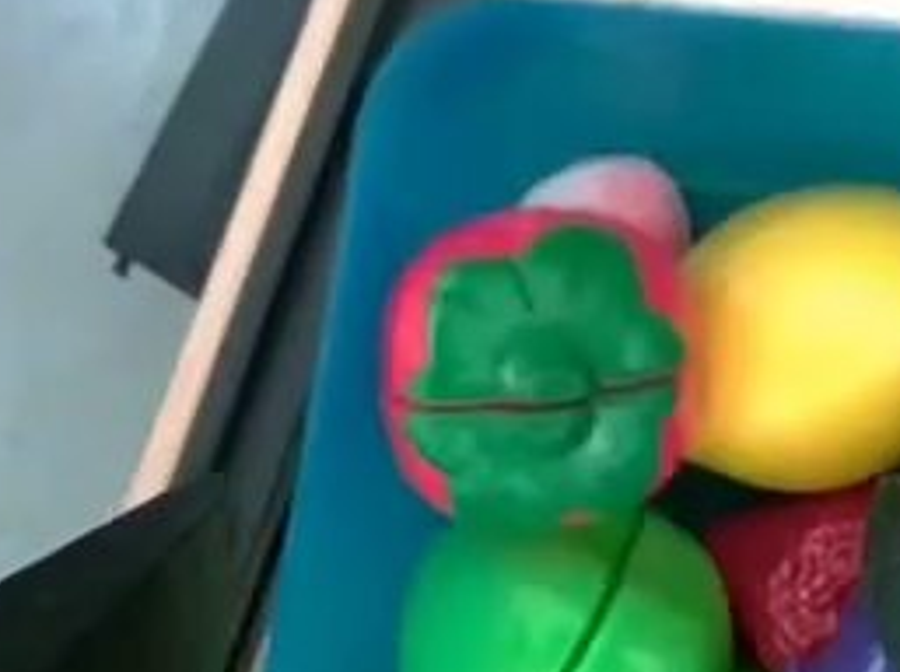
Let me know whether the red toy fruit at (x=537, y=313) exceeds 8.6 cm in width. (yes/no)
No
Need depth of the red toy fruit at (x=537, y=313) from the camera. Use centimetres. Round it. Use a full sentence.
The camera sees the red toy fruit at (x=537, y=313) at a depth of 14 cm.
